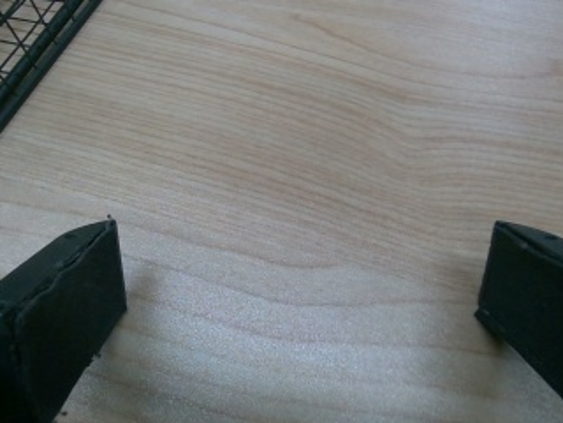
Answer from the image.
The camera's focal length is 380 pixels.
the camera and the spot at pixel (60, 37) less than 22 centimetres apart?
Yes
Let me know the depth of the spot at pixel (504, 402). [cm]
9.0 centimetres, roughly.
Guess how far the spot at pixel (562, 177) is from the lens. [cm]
Depth: 11.9 centimetres.
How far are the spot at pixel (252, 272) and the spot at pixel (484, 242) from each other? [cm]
Estimated: 6.5 centimetres.
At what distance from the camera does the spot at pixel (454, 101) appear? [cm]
The depth is 13.1 centimetres.
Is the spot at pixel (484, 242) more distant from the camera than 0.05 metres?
Yes
